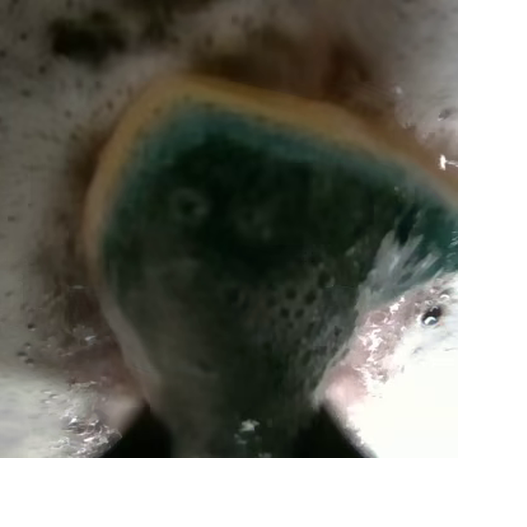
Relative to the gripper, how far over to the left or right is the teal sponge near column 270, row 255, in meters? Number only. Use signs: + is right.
+0.006
